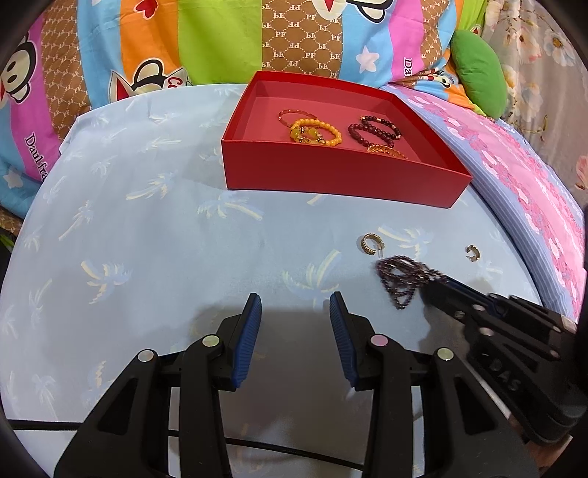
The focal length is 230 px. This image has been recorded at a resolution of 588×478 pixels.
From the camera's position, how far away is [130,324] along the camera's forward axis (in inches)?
4.38

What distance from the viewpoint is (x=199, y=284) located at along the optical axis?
13.6cm

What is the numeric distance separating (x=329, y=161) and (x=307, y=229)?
0.06 metres

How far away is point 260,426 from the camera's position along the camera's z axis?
0.09m

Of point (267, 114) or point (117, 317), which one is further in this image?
point (267, 114)

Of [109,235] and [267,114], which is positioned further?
[267,114]

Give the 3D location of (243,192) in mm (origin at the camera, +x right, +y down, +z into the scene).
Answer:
(-43, -40, 187)

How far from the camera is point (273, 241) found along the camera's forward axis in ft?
0.53

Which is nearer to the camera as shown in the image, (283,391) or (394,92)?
(283,391)

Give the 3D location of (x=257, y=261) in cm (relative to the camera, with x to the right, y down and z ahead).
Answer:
(-2.5, 1.6, 15.1)

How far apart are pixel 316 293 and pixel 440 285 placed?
3.37 inches

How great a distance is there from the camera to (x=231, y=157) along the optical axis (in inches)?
6.21

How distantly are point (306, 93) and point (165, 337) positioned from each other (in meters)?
0.38

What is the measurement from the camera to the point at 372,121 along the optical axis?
31.4 centimetres

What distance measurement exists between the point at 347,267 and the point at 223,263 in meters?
0.09

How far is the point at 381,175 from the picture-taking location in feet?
0.57

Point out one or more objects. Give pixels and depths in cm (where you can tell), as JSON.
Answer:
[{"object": "red box", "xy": [341, 180], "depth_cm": 18.2}, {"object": "pink blanket", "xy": [515, 183]}, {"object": "gold chain", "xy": [386, 150]}]

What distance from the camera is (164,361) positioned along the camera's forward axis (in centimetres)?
6.9
